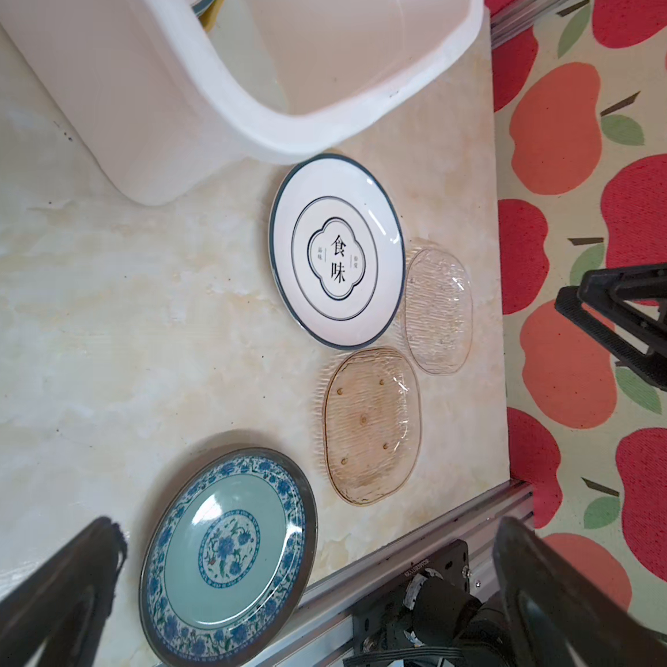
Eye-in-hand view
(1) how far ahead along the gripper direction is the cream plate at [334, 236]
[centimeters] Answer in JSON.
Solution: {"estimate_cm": 32.2}
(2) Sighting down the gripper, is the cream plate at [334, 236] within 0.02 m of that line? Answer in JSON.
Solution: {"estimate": false}
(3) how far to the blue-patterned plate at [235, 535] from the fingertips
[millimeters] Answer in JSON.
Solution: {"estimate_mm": 254}
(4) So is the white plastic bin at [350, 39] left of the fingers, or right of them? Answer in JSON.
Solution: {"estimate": "right"}
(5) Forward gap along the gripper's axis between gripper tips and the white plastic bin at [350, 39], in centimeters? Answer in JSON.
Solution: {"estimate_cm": 29.6}
